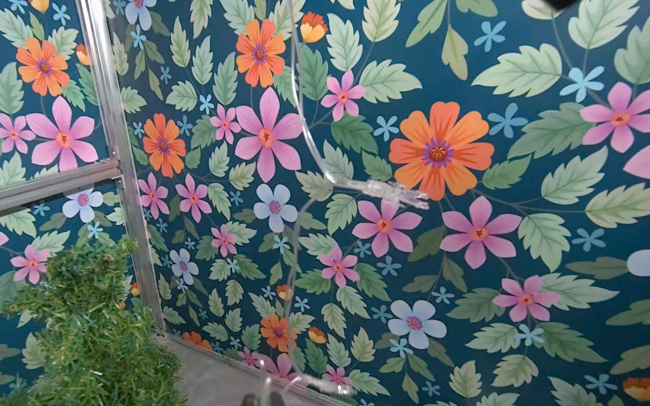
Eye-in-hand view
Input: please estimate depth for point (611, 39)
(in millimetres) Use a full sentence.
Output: Point (611, 39) lies at roughly 382 mm from the camera.
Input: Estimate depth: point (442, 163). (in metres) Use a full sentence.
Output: Point (442, 163) has a depth from the camera of 0.468 m.
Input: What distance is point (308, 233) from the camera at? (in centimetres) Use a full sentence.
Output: The depth of point (308, 233) is 56.9 cm.
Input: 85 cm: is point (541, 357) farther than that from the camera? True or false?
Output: false
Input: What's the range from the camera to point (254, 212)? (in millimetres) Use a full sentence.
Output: The camera sees point (254, 212) at a depth of 590 mm.
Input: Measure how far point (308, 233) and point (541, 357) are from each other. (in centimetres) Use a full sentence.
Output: The vector from point (308, 233) to point (541, 357) has a length of 37.3 cm.
